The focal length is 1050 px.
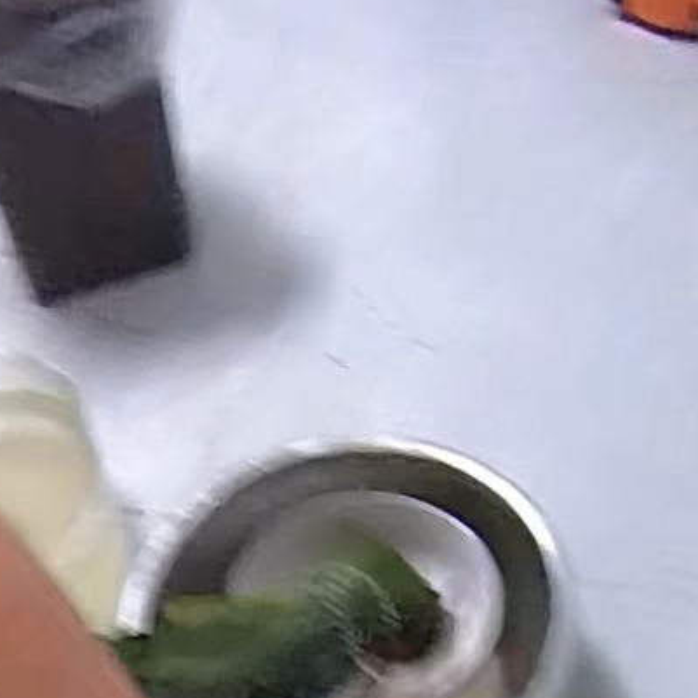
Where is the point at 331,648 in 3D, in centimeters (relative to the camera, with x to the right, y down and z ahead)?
(-1.0, 17.6, 60.8)

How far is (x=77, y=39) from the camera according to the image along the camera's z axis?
35.49 inches

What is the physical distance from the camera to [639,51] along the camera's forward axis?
5.055 ft

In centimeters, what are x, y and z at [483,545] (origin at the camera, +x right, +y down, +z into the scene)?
(9.2, 13.5, 70.4)

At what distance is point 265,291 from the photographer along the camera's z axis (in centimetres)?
104.3

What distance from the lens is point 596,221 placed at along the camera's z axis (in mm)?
1878

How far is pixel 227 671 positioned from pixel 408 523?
18.6 cm

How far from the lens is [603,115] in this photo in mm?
1668

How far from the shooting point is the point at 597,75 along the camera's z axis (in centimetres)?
159.8

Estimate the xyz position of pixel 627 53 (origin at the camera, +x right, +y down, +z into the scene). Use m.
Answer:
(0.412, -0.433, 1.550)

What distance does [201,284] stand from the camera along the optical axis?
107.7cm

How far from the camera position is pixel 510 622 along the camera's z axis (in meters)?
0.697

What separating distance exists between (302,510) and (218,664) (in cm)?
16.6

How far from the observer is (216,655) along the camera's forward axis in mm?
581

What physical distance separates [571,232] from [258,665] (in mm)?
1438

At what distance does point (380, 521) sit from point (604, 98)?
1.102 metres
